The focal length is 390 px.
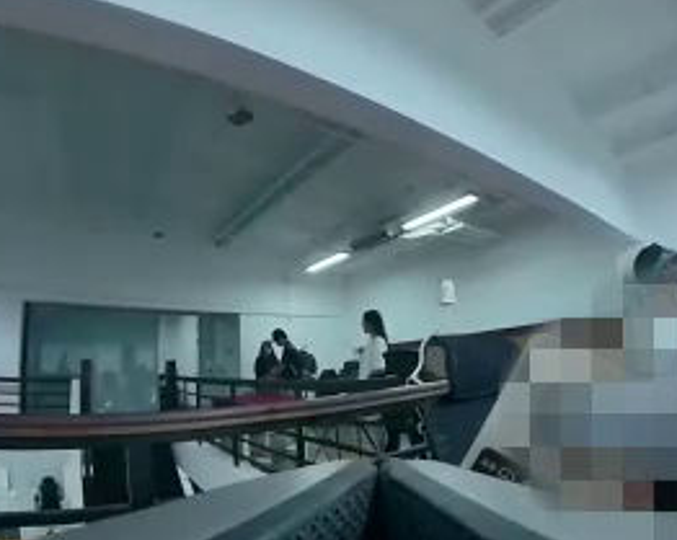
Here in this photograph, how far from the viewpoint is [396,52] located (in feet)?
6.723

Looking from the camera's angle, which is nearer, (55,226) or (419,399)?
(419,399)

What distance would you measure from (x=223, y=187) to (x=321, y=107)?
402.3 cm

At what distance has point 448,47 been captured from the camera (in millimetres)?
2410

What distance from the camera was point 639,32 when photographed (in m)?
2.856

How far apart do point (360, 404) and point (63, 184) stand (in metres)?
5.616

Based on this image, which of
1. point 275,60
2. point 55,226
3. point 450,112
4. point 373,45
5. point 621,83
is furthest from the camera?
point 55,226

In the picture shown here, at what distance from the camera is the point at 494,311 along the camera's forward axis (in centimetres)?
602.1

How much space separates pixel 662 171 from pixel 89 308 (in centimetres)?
905.5

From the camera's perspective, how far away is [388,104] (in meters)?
1.871

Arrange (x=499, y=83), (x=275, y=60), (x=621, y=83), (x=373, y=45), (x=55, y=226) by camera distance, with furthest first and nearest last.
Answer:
1. (x=55, y=226)
2. (x=621, y=83)
3. (x=499, y=83)
4. (x=373, y=45)
5. (x=275, y=60)

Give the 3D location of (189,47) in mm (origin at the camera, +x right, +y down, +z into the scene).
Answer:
(-606, -883, 1410)

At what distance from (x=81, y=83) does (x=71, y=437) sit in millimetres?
3812

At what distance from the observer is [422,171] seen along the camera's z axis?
5.117 meters

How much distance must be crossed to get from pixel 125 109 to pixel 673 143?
6717 millimetres

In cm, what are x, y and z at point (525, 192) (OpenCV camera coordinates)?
(146.3, -61.8, 282.1)

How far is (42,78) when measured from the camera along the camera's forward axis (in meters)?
3.141

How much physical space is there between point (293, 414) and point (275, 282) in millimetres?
5814

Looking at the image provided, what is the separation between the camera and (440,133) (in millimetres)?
2078

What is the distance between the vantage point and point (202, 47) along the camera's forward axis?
1.416 metres

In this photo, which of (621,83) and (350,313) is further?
(350,313)

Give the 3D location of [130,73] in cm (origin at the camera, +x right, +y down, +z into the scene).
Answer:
(-200.2, -185.3, 331.2)
